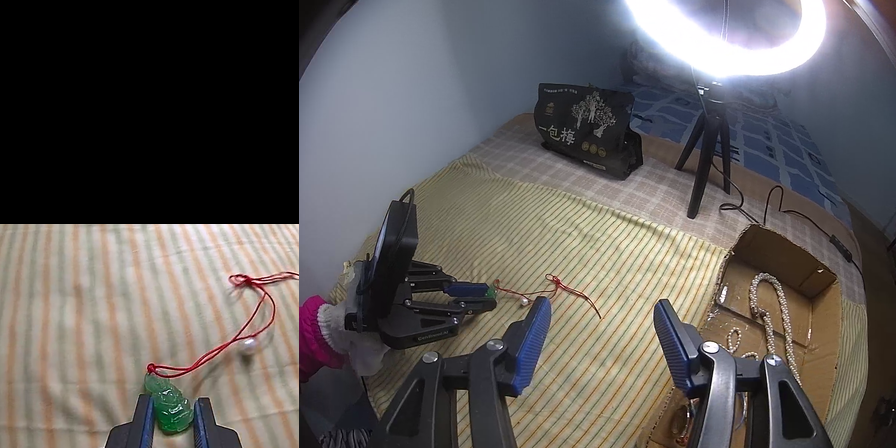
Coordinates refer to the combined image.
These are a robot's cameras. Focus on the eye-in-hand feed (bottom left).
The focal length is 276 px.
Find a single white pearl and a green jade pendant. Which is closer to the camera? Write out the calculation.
Single white pearl: at (248, 348), depth ~ 14.3 cm
Green jade pendant: at (170, 410), depth ~ 11.9 cm
Comparison: 11.9 < 14.3
Closer: green jade pendant
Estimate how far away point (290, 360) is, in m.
0.14
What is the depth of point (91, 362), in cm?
12.8
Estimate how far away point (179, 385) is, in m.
0.13
